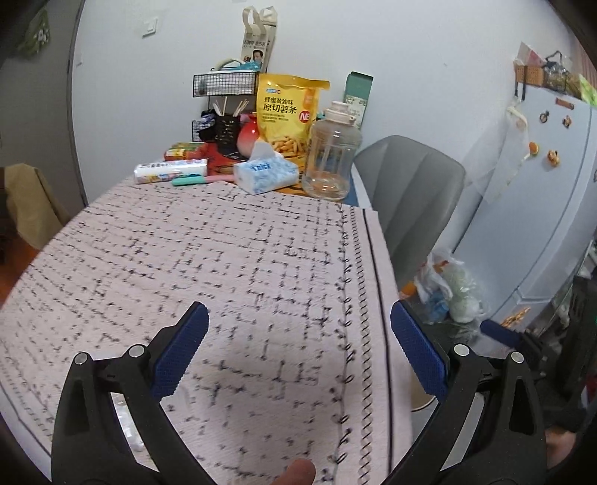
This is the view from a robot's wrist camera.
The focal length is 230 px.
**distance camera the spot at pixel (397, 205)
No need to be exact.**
Estimated at 80 cm.

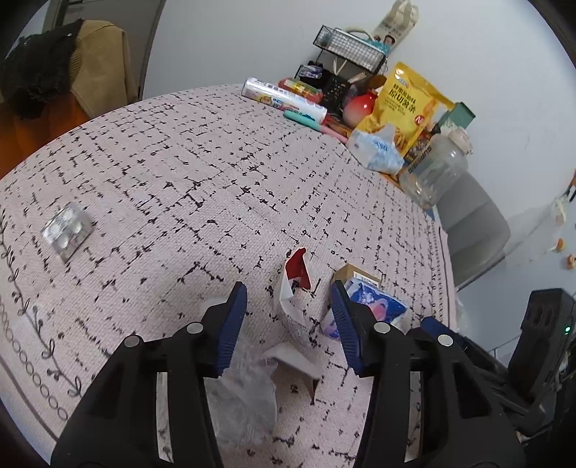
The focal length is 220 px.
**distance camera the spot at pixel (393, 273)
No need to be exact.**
Estimated at 28 cm.

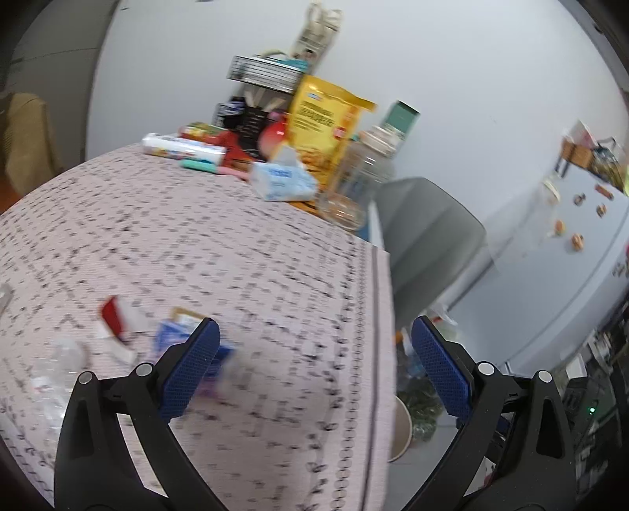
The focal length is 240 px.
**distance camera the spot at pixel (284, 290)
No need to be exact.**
Estimated at 32 cm.

